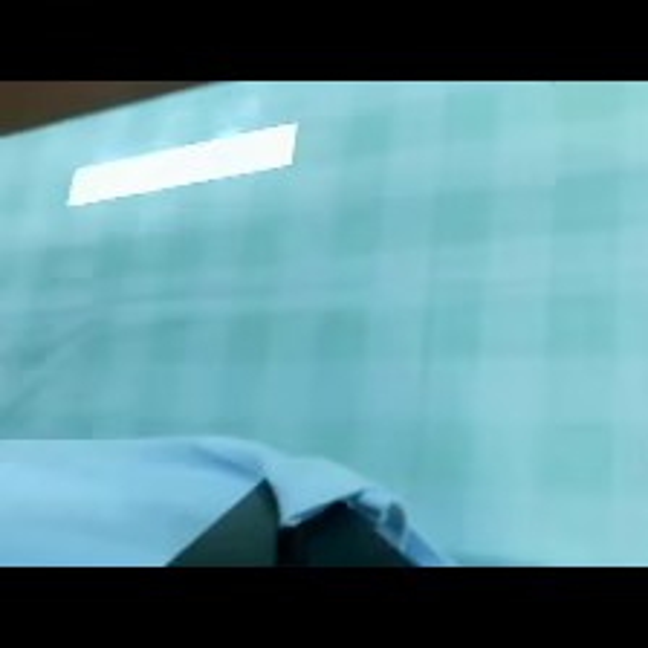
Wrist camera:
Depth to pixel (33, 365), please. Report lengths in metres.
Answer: Roughly 0.620 m
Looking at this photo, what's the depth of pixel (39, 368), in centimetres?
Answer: Roughly 61.6 cm
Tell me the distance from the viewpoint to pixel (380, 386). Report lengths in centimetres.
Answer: Roughly 45.7 cm
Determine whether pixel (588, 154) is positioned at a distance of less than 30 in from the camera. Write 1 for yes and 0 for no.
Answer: 1
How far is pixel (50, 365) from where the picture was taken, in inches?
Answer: Roughly 24.0 in
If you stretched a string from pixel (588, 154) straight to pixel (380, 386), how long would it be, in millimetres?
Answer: Roughly 203 mm
